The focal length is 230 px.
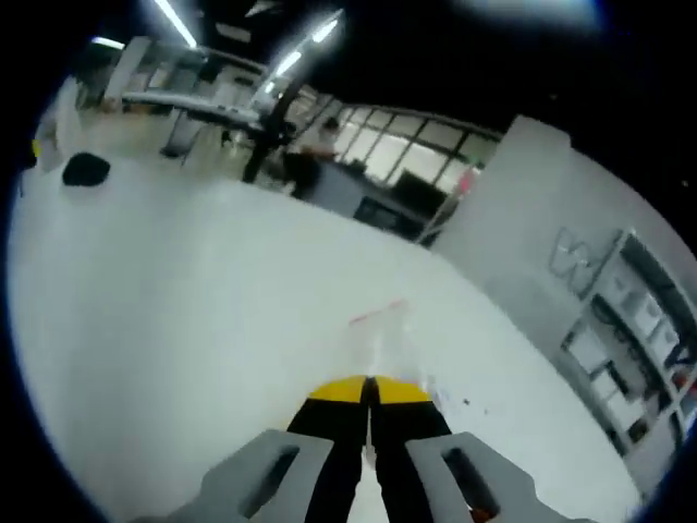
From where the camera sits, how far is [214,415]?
9.0 centimetres

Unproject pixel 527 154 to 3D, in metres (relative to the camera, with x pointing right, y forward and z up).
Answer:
(1.822, 1.848, 1.294)

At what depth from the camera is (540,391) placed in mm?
332

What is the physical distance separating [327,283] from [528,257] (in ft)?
7.898

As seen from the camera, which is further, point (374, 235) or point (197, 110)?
point (374, 235)

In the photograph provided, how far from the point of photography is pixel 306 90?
11.848 ft

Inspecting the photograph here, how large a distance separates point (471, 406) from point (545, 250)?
7.845 feet

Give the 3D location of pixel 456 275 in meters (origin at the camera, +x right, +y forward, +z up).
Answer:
(0.337, 0.791, -0.017)

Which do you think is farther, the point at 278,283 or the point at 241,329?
the point at 278,283

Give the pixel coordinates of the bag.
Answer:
[383,332]

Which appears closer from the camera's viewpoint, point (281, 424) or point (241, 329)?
point (281, 424)

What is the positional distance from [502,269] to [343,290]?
234.8 centimetres

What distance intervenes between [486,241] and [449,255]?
456 mm

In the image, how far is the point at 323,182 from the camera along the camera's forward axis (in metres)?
2.231

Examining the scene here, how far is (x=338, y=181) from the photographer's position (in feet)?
6.925

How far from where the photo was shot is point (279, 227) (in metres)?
0.329

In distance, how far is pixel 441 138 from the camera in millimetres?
3261

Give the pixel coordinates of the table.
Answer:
(163, 283)

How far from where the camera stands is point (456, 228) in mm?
2414
